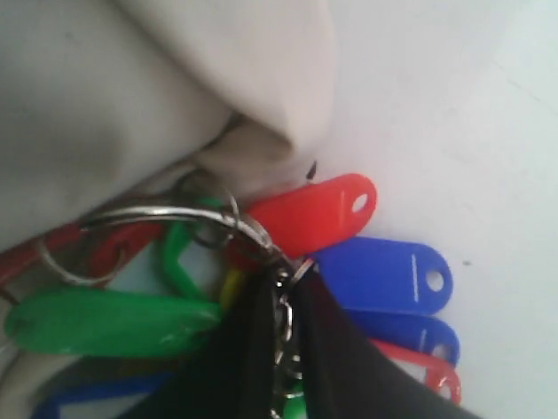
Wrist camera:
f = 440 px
Give me the direct distance from the spot at (x=432, y=20) to the spot at (x=413, y=251). Measure in m. Number only. -> 0.075
Give me the range from the camera to the spot at (x=413, y=251). Measure in m. Number only. -> 0.133
Please tell me the depth of the spot at (x=401, y=312) as seen from the camera. Measure in m. Number only. -> 0.128
Determine the distance from the spot at (x=401, y=312) to the spot at (x=365, y=280). Measure in m. Number only. -> 0.014
Give the depth of the spot at (x=365, y=280) relative to the camera. Measure in m. Number only. -> 0.126
For this image, determine the depth of the spot at (x=453, y=102). Measure in m. Number only. -> 0.143
Out of the spot at (x=444, y=406) and the spot at (x=432, y=20), which one is the farther away? -> spot at (x=432, y=20)
how far between the spot at (x=499, y=34) and the spot at (x=453, y=102)
Measure in m. Number only. -> 0.027
